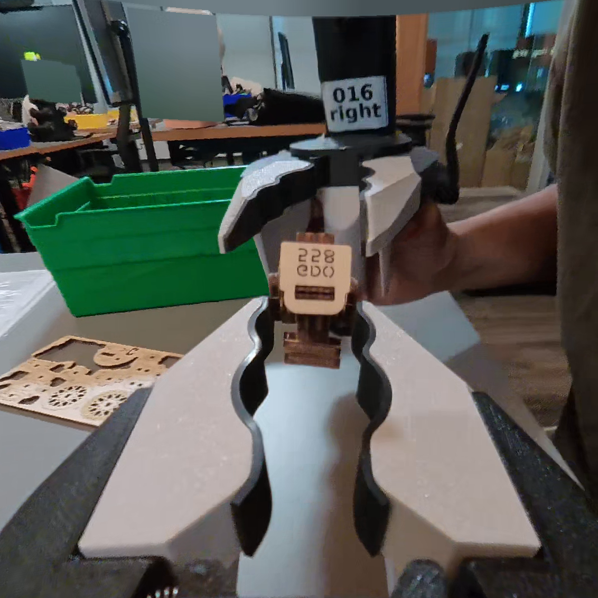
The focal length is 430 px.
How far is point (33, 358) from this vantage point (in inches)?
14.10

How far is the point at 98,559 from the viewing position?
0.06m

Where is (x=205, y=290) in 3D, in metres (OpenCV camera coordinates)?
(-0.094, -0.006, 0.440)

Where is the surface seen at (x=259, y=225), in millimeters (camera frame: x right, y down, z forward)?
(-17, -30, 188)

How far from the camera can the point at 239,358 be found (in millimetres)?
103

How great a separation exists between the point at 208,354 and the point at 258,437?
1.25 inches

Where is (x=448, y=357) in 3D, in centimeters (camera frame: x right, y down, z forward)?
(11.7, 4.7, 32.4)

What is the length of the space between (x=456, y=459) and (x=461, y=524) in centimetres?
1.3

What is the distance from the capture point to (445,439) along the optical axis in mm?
78

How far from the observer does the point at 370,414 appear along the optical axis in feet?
0.35

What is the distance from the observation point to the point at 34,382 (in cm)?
32.6

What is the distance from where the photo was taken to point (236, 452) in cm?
7.7

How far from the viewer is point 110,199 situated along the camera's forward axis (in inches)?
22.69

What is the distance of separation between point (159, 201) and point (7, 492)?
422 mm

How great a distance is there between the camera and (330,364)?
151mm
